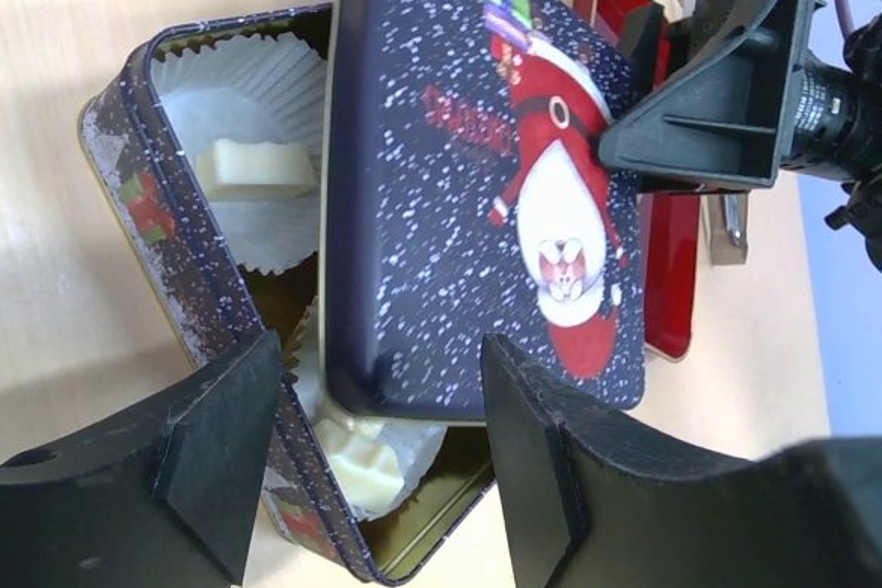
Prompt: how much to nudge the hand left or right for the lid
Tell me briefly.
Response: It's 30 mm right.

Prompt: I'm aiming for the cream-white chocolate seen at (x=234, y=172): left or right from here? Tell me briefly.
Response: Left!

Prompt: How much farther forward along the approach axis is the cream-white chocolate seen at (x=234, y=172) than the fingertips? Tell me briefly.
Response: That'd be 58 mm.

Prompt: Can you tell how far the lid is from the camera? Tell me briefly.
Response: Its depth is about 189 mm.

